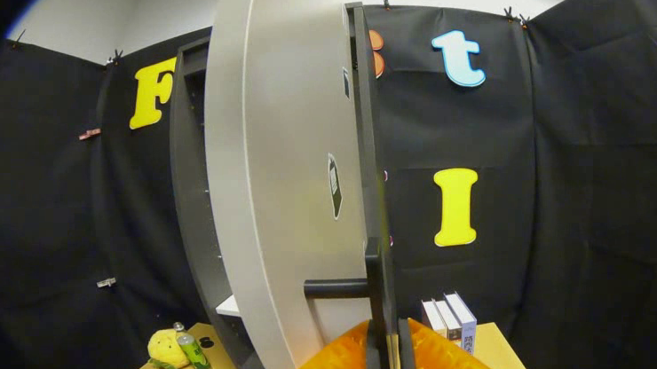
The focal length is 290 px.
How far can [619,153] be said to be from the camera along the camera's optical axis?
1.616 ft

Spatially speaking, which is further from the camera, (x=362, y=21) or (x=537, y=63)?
(x=537, y=63)

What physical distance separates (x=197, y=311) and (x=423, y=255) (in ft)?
2.860

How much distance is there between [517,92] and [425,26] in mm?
444

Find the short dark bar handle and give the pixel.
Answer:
[337, 287]

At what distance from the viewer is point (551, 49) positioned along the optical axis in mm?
707

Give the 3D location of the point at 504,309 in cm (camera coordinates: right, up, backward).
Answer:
(69.3, -58.8, -91.9)

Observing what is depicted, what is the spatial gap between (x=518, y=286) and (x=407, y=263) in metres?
0.496

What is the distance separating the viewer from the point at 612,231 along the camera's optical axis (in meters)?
0.523

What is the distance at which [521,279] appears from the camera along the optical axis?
0.902 m

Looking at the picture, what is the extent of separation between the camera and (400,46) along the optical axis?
0.885m

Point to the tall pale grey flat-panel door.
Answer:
(279, 160)

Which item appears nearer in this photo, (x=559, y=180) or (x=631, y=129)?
(x=631, y=129)

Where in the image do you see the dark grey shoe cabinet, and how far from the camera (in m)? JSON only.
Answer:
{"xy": [195, 205], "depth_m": 0.528}

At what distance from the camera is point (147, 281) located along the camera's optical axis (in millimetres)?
929

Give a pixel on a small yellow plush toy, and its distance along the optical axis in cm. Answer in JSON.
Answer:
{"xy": [166, 348], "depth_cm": 61.1}

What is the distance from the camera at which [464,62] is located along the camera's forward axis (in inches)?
34.15

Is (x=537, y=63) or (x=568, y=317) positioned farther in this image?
(x=537, y=63)

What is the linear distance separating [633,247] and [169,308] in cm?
158.2

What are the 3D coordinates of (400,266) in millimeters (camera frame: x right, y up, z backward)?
(240, -323, -935)

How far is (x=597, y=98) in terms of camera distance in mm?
548
